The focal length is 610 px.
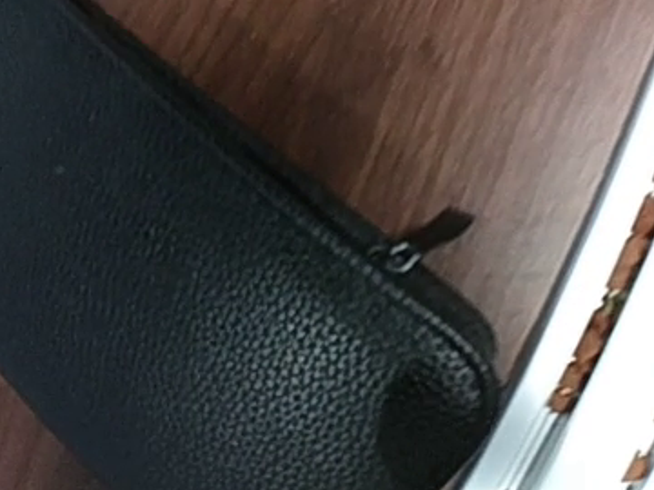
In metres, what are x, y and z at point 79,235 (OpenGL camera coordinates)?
(-0.060, 0.002, -0.141)

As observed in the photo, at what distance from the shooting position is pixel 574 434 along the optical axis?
0.15 metres

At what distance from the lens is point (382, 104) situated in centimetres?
16.4

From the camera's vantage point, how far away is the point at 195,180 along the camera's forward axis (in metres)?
0.13

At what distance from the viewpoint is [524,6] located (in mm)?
157

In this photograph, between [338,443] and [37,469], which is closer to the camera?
[338,443]

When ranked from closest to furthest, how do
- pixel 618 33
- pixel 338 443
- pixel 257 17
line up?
pixel 338 443 → pixel 618 33 → pixel 257 17

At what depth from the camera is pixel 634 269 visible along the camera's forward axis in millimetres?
151

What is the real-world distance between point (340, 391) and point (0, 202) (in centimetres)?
10.1

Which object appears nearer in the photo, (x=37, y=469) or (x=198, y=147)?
(x=198, y=147)

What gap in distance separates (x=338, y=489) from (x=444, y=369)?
0.118 ft

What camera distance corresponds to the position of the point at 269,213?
0.414 feet

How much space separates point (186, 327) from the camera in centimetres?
13.3

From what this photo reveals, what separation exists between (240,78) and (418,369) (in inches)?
3.98

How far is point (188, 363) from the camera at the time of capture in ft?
0.44

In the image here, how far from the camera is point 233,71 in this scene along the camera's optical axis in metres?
0.17

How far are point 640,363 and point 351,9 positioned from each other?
0.13m

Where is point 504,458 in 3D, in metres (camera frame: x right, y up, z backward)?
(0.047, -0.059, -0.155)

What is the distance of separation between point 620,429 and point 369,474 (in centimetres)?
7.4

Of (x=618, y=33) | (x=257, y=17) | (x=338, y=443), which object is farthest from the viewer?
(x=257, y=17)

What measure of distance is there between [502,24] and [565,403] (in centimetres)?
10.7

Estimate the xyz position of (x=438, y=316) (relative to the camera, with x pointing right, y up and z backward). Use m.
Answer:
(0.022, -0.014, -0.119)
